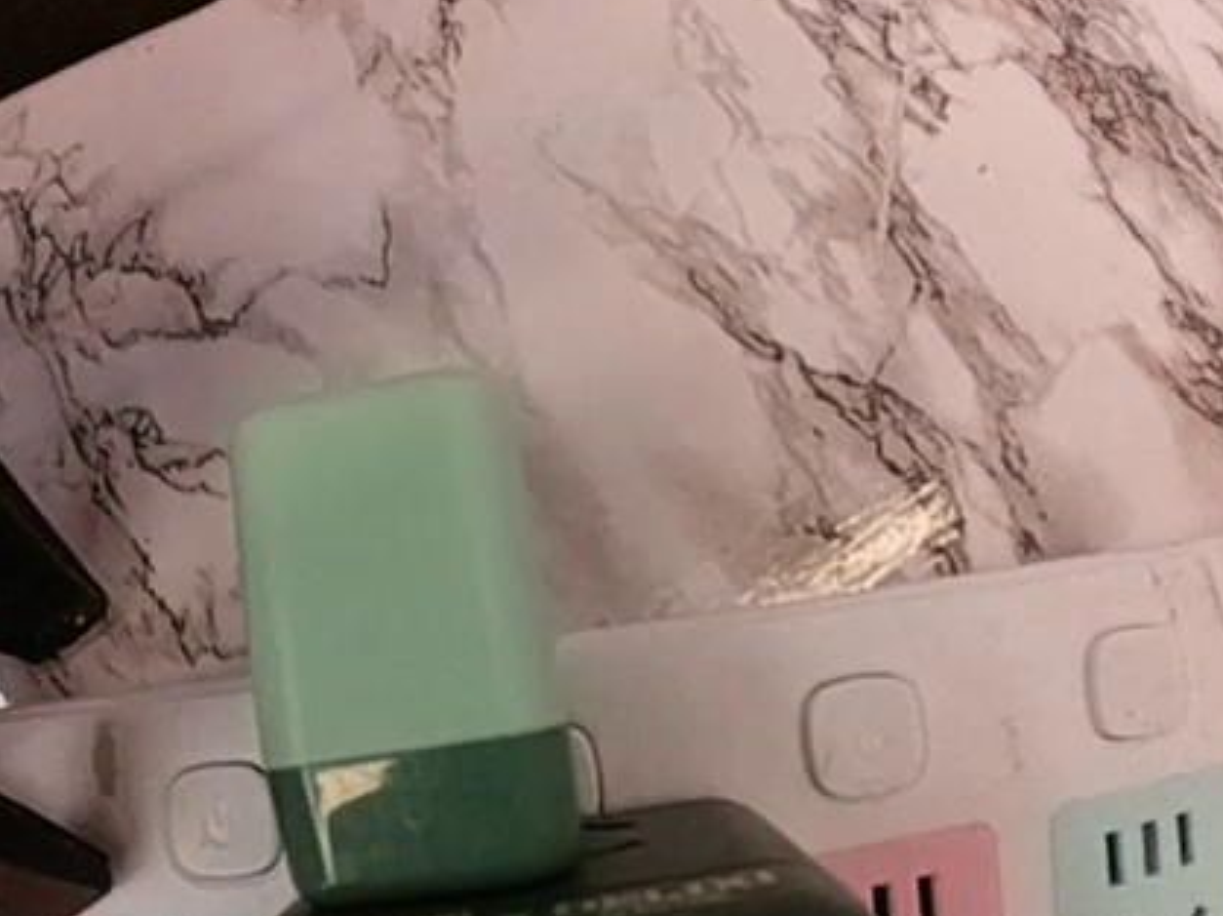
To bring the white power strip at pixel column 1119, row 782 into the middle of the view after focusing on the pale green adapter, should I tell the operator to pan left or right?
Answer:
right
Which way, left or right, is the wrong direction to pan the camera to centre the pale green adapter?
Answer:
right
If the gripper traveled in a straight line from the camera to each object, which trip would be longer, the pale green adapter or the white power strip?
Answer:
the white power strip
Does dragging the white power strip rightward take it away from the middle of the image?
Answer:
yes
